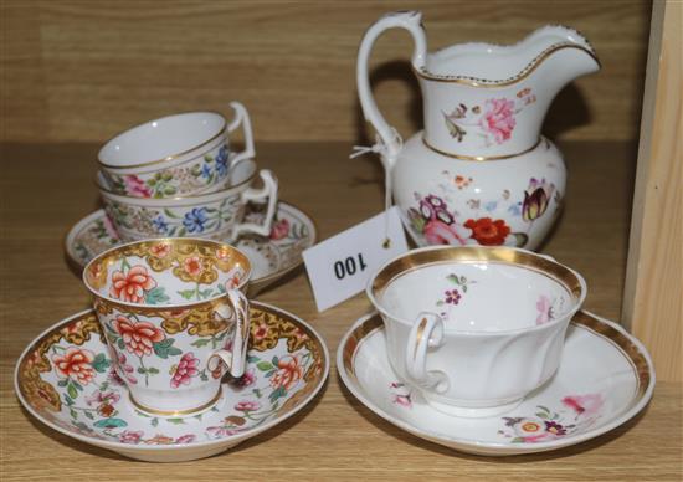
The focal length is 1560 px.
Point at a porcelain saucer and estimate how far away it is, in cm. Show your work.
Position in the image: (162, 436)
Edge pixels: (20, 396), (323, 381)
Span in pixels = √((323 − 20)² + (396 − 381)²) = 303 px
True span ≈ 14.0 cm
Depth = focal length × true span ÷ span in pixels = 1560 × 14.0 ÷ 303 = 72.1 cm
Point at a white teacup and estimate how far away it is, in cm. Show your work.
Position in the image: (476, 323)
Edge pixels: (384, 321), (568, 323)
Span in pixels = √((568 − 384)² + (323 − 321)²) = 184 px
True span ≈ 8.4 cm
Depth = focal length × true span ÷ span in pixels = 1560 × 8.4 ÷ 184 = 71.2 cm
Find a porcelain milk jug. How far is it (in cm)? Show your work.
Position in the image: (478, 136)
Edge pixels: (458, 245), (496, 46)
Span in pixels = √((496 − 458)² + (245 − 46)²) = 203 px
True span ≈ 10.3 cm
Depth = focal length × true span ÷ span in pixels = 1560 × 10.3 ÷ 203 = 79.2 cm
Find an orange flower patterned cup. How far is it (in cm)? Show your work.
Position in the image: (171, 318)
Edge pixels: (157, 241), (191, 410)
Span in pixels = √((191 − 157)² + (410 − 241)²) = 172 px
True span ≈ 7.8 cm
Depth = focal length × true span ÷ span in pixels = 1560 × 7.8 ÷ 172 = 70.7 cm
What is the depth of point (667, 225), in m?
0.72
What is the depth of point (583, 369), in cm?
73.5
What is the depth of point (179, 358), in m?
0.70
